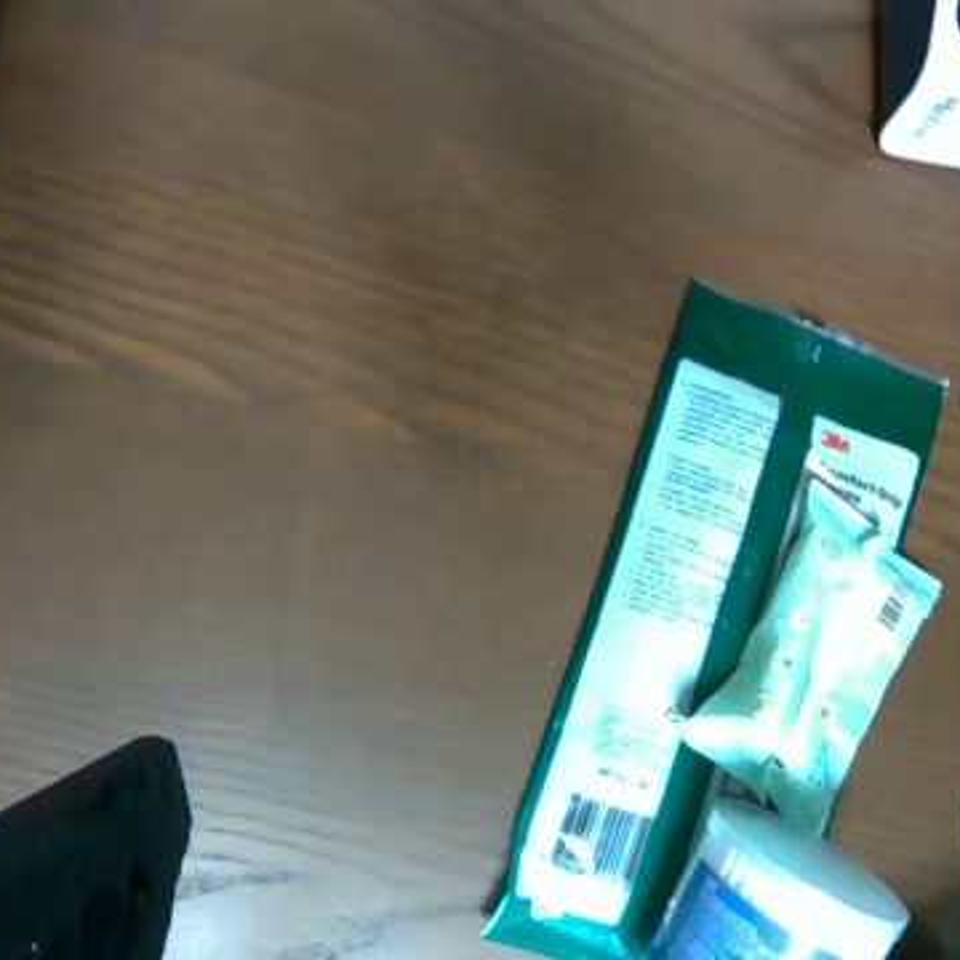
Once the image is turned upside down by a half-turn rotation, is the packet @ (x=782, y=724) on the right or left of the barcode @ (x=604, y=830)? Left
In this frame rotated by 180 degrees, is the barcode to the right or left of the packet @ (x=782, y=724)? Right
